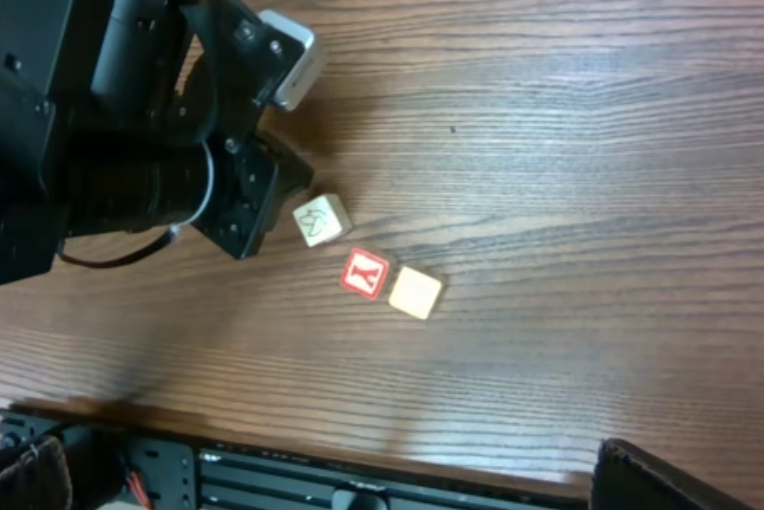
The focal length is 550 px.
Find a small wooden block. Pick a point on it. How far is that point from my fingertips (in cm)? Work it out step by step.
Where the fingertips would meet: at (325, 467), depth ≈ 9.5 cm
Small wooden block: at (416, 292), depth ≈ 38.7 cm
Forward = object depth − fingertip depth = 38.7 − 9.5 = 29.2 cm
Right of the fingertips ≈ 6.4 cm
Down from the fingertips ≈ -1.7 cm
Distance = √(forward² + right² + down²) = √(29.2² + 6.4² + (-1.7)²) = 29.9 cm
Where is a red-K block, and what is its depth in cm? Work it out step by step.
Position in the image: (367, 269)
Opposite edges: (345, 265), (382, 281)
Span in pixels = √((382 − 345)² + (281 − 265)²) = 40 px
True span ≈ 3.0 cm
Distance from the camera = focal length × true span / span in pixels = 550 × 3.0 / 40 = 41.2 cm
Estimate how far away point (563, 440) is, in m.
0.392
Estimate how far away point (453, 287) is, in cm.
40.8
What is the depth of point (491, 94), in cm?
38.3
